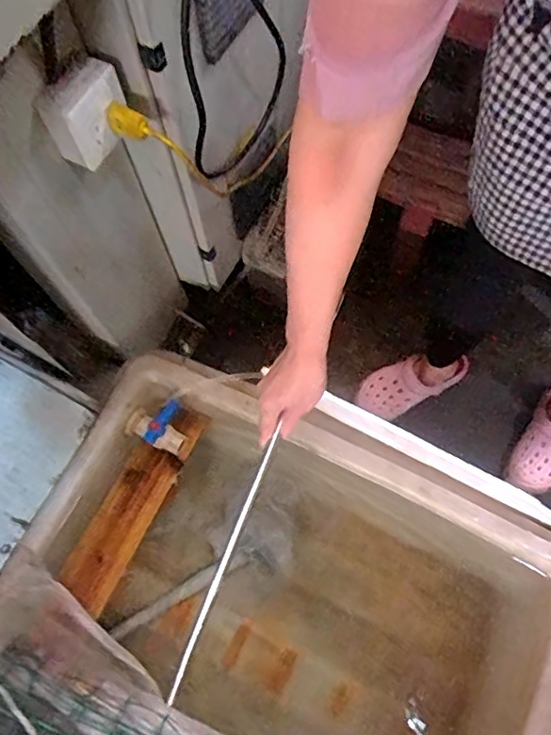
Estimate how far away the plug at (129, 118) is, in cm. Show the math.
Endpoints: (106, 109), (150, 134)
True span ~ 5.8 cm
Span in the image = sqrt((150 - 106)**2 + (134 - 109)**2) = 51 px
Focal length ~ 560 px
Depth = focal length * true span / span in the image = 560 * 5.8 / 51 = 63.7 cm
